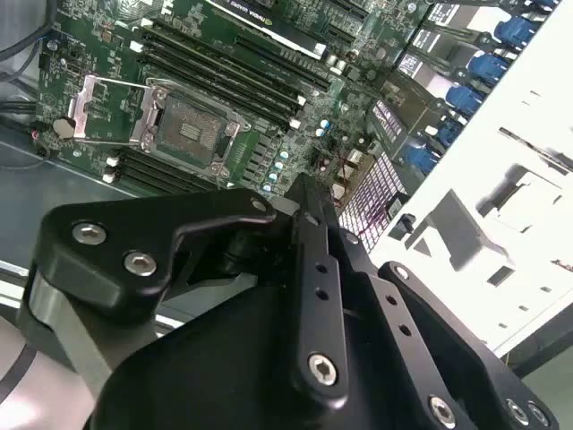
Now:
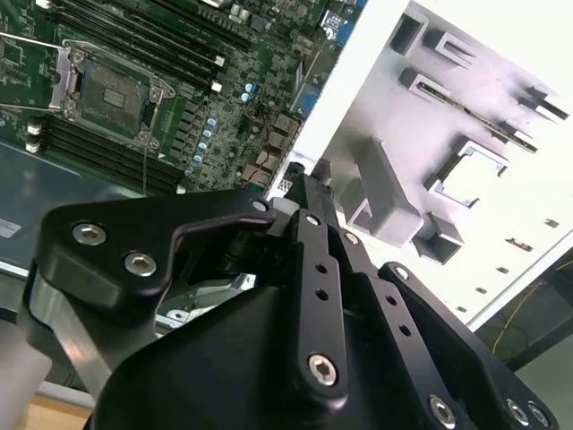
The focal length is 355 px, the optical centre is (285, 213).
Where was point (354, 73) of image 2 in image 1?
[478, 139]
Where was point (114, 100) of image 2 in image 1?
[190, 133]
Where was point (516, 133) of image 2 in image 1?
out of view
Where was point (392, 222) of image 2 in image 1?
[477, 260]
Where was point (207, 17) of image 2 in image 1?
[289, 58]
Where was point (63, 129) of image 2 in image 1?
[137, 160]
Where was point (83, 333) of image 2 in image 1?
on the gripper
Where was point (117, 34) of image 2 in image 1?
[201, 73]
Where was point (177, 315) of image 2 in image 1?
hidden
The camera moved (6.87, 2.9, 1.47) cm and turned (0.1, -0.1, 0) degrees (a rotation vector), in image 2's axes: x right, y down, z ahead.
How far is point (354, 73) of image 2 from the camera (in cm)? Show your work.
In image 1: (478, 139)
Lens distortion: small
Corrected for the turn = (478, 139) rotated by (-0.1, 0.1, 0) degrees = (479, 140)
Disparity in x = 479 − 354 = 125 px
Pixels from centre = 479 − 285 = 194 px
Depth = (focal length × move right − pixels from centre × move ahead) / disparity = (355 × 6.87 − 194 × 1.47) / 125 = (2438.85 − 285.18) / 125 = 2153.67 / 125 = 17.2 cm
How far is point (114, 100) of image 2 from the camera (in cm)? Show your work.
In image 1: (190, 133)
Lens distortion: small
Corrected for the turn = (190, 133) rotated by (-0.1, 0.1, 0) degrees = (191, 134)
Disparity in x = 191 − 114 = 77 px
Pixels from centre = 191 − 285 = -94 px
Depth = (focal length × move right − pixels from centre × move ahead) / disparity = (355 × 6.87 − (-94) × 1.47) / 77 = (2438.85 − (-138.18)) / 77 = 2577.03 / 77 = 33.5 cm
